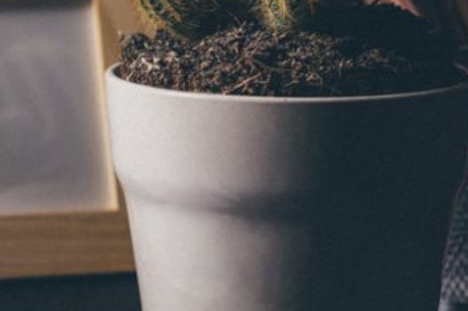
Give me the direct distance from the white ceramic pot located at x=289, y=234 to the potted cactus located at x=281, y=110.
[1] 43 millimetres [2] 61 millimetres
[1] 43 millimetres
